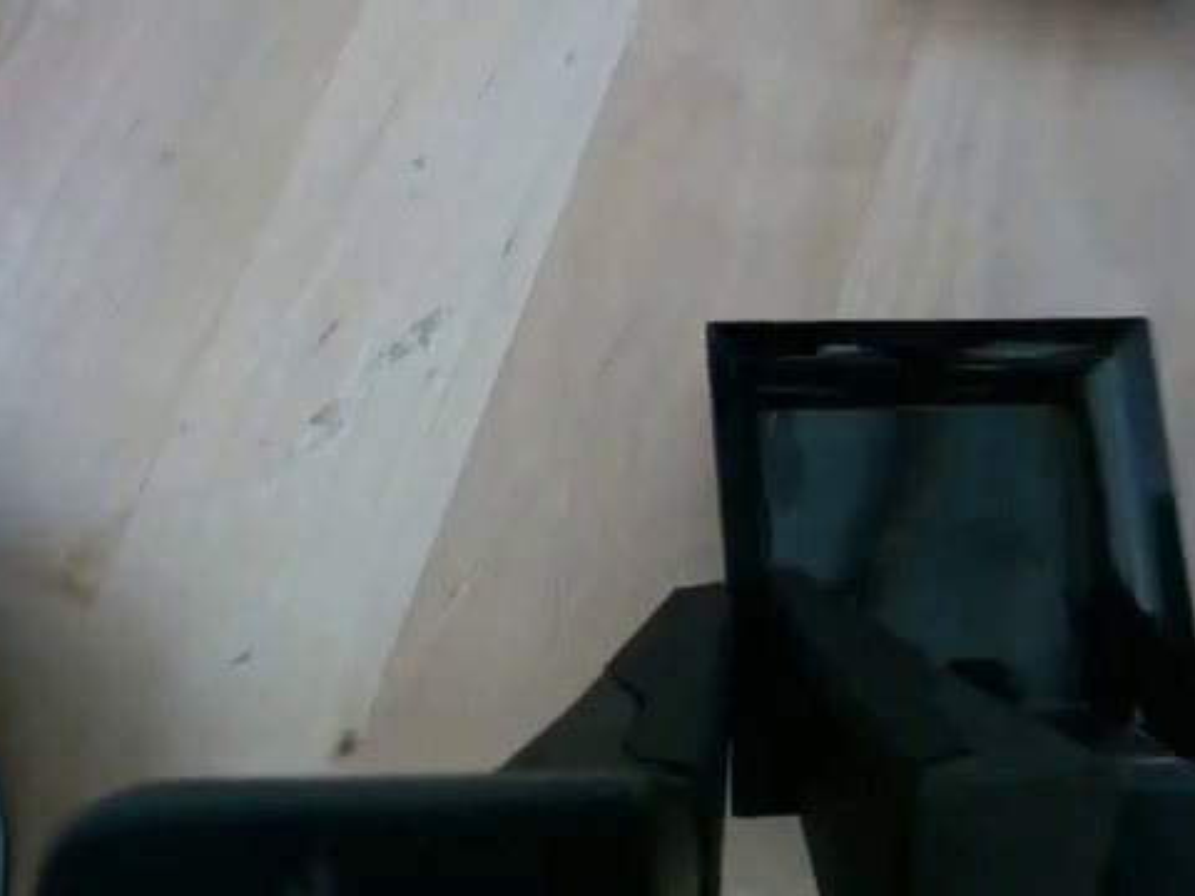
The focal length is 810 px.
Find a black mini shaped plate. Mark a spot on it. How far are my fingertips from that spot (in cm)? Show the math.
Where the fingertips would meet: pixel (739, 597), depth: about 11.0 cm
Black mini shaped plate: pixel (947, 471), depth: about 11.1 cm
Forward = object depth - fingertip depth = 11.1 - 11.0 = 0.1 cm
Right of the fingertips: about 2.9 cm
Down from the fingertips: about -1.7 cm
Total distance = sqrt(forward^2 + right^2 + down^2) = sqrt(0.1^2 + 2.9^2 + (-1.7)^2) = 3.4 cm
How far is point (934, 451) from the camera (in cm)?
11.2
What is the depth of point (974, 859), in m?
0.05
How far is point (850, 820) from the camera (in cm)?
7.2
